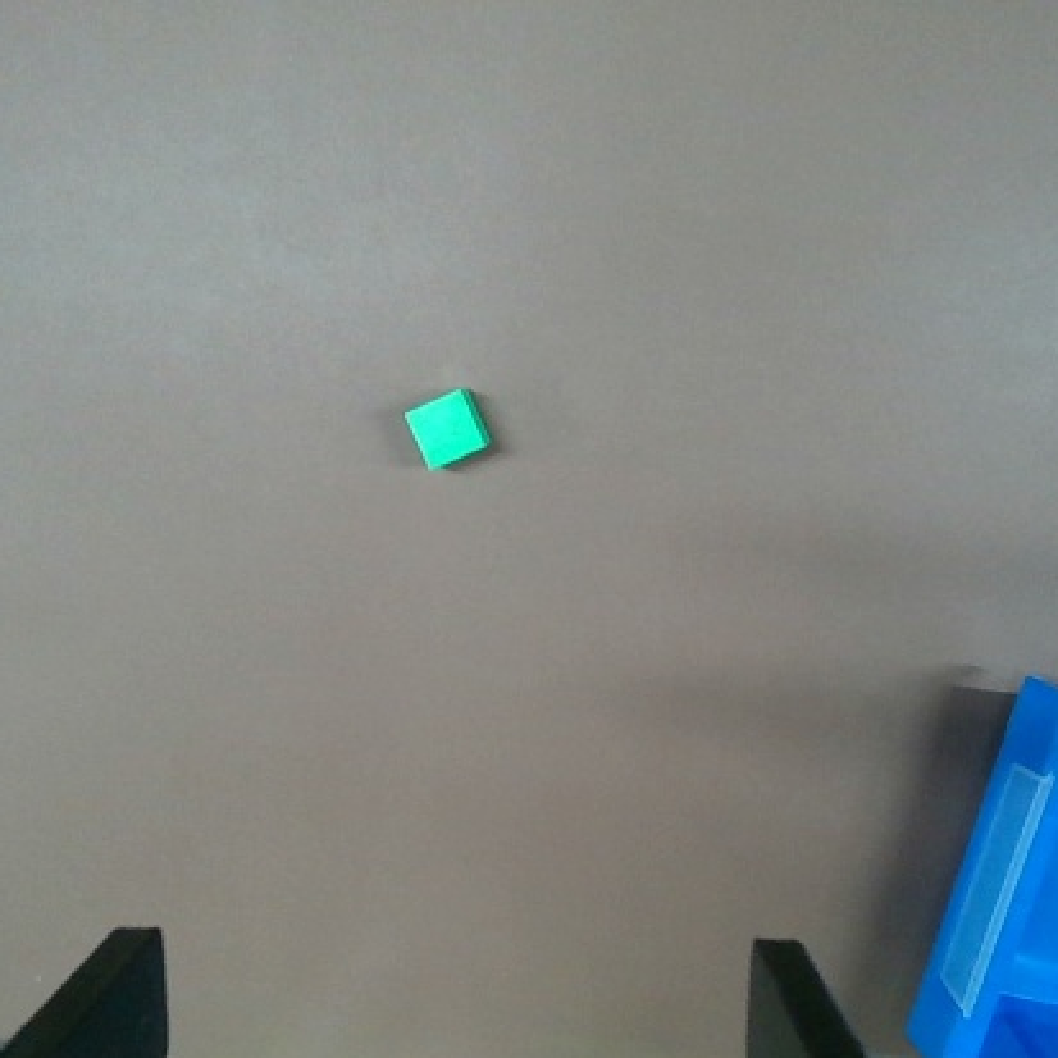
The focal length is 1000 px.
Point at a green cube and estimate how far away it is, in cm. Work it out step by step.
Position in the image: (447, 429)
Endpoints: (418, 442), (479, 415)
Size in the image = √((479 - 418)² + (442 - 415)²) = 67 px
Actual size ≈ 3.7 cm
Depth = focal length · actual size / size in the image = 1000 · 3.7 / 67 = 55.2 cm
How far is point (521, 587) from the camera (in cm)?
60.0
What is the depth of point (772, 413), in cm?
56.5
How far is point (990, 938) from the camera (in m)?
0.562
